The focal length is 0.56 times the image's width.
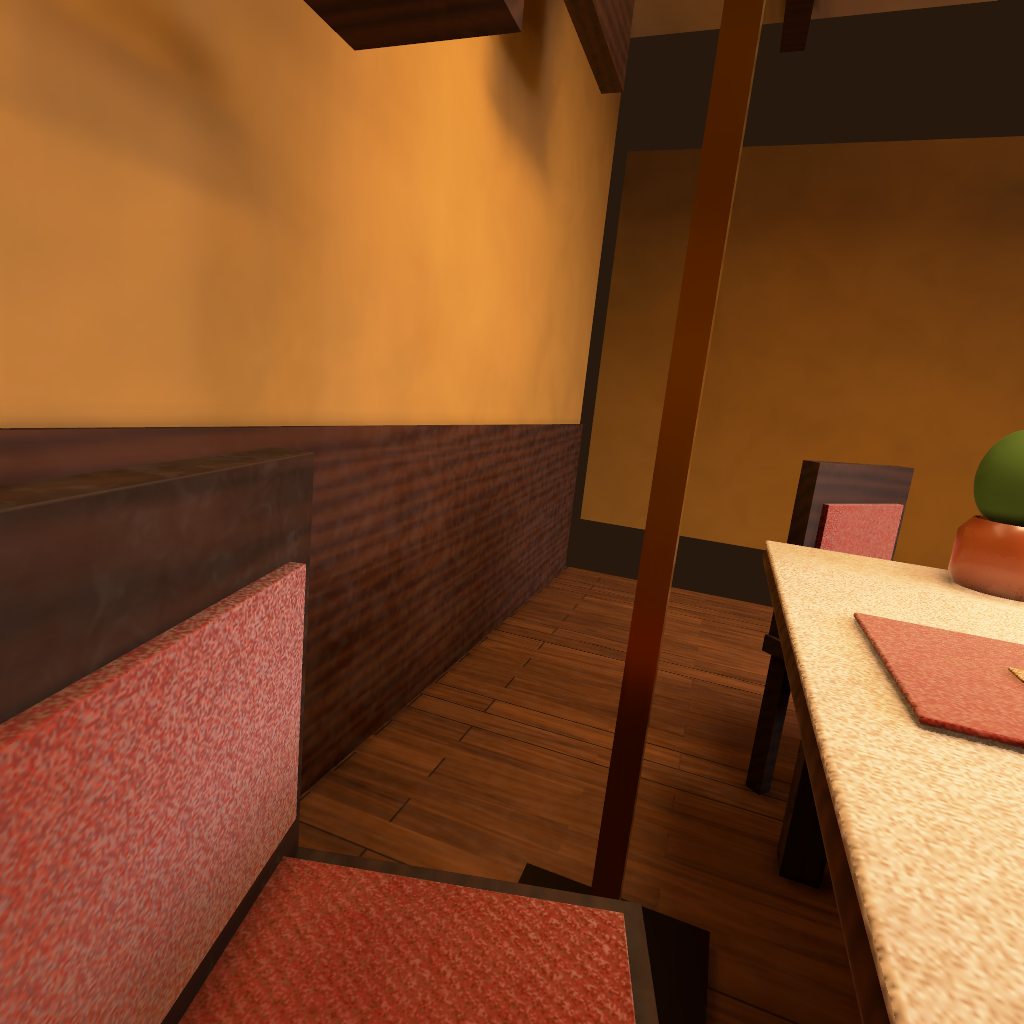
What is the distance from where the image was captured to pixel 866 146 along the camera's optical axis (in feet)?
14.732

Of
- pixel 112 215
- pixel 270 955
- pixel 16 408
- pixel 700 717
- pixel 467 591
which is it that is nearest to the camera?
pixel 270 955

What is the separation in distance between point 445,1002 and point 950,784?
1.601 ft

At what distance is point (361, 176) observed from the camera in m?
1.383

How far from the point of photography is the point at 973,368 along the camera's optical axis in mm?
4453

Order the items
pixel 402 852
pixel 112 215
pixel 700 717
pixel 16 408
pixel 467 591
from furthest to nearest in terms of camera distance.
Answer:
pixel 467 591 > pixel 700 717 > pixel 402 852 > pixel 112 215 > pixel 16 408

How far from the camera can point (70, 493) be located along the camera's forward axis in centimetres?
33.3

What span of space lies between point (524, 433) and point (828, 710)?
7.177 feet

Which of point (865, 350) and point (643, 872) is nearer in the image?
point (643, 872)

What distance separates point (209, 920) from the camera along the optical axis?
1.633 ft

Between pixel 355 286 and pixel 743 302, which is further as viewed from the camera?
pixel 743 302

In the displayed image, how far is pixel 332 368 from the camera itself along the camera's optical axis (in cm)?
139.7

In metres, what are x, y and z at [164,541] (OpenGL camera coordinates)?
(-0.241, -0.020, -0.408)

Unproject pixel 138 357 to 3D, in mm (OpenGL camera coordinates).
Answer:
(-600, 248, -946)

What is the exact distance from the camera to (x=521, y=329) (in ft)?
8.248

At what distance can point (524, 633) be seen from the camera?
2740mm

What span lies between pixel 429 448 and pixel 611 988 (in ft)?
4.934

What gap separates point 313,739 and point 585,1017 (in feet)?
3.806

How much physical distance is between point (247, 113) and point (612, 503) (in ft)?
15.616

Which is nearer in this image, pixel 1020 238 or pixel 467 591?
pixel 467 591

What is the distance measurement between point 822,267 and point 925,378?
3.863ft

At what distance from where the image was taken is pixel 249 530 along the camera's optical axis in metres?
0.521

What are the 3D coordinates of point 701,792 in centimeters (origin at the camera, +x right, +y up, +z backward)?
(55.0, -81.4, -171.0)
